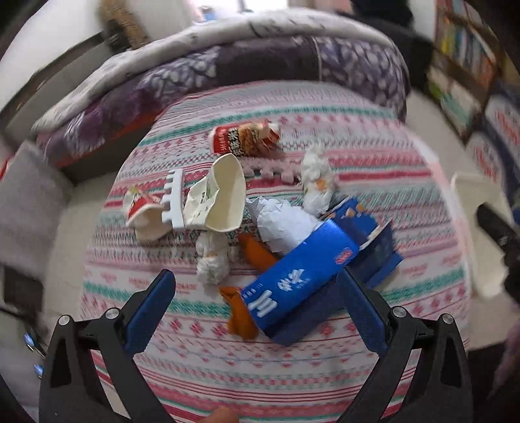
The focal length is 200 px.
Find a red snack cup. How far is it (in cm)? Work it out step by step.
Position in the image: (244, 138)
Edge pixels: (210, 141), (279, 138)
Size in pixels = √((279 − 210)² + (141 − 138)²) = 69 px
True size ≈ 9.8 cm
Depth = focal length × true size ÷ size in pixels = 200 × 9.8 ÷ 69 = 28.4 cm
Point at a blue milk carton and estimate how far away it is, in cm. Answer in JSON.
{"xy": [292, 286], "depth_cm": 14.1}
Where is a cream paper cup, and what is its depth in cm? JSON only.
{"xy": [224, 198], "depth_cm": 19.5}
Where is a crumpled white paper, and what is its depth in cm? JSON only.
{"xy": [282, 224], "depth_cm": 18.5}
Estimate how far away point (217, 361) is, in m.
0.17
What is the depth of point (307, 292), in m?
0.14
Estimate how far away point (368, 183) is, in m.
0.24
